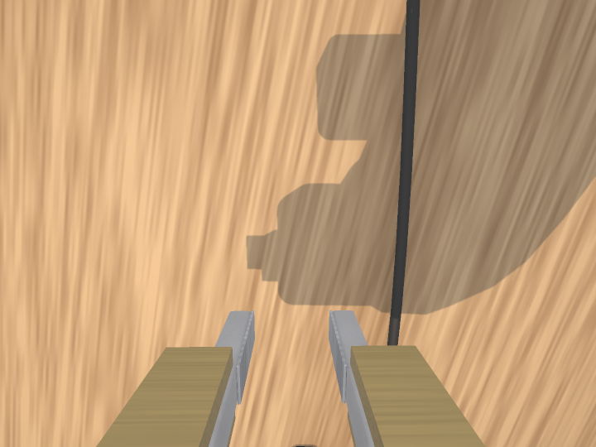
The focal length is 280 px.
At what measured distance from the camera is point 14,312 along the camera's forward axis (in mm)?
187

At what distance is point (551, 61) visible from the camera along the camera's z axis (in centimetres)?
15.3

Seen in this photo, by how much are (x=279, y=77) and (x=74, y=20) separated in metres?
0.113

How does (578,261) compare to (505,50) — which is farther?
(578,261)

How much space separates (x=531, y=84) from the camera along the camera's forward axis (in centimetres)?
15.5

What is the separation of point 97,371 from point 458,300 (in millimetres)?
247

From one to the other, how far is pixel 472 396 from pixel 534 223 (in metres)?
0.124

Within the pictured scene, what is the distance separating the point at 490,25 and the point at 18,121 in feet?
0.874

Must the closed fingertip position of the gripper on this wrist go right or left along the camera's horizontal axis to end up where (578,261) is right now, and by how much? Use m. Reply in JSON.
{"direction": "right", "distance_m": 0.176}

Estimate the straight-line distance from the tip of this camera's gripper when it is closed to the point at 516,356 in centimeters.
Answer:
17.1

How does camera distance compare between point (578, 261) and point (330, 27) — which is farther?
point (578, 261)

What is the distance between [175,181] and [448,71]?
0.544ft

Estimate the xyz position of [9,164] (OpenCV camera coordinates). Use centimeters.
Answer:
(-17.1, -3.5, 16.8)

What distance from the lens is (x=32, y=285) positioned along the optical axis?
183 mm

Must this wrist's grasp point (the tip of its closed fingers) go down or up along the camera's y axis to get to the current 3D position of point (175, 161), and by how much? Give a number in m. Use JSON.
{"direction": "up", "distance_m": 0.079}

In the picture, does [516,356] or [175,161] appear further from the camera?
[516,356]

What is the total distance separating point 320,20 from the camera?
15.0 centimetres

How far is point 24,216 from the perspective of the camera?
0.174m

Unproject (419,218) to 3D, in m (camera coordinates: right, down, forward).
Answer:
(0.073, -0.003, 0.171)

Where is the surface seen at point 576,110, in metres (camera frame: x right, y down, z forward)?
(0.155, -0.063, 0.158)

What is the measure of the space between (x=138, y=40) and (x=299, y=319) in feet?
0.614

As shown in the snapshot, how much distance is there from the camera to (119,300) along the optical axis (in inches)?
7.26

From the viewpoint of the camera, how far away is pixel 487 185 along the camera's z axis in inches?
6.57

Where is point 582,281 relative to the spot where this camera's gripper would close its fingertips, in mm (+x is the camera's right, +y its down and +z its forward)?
(181, -6, 60)

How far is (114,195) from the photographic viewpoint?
0.171 metres
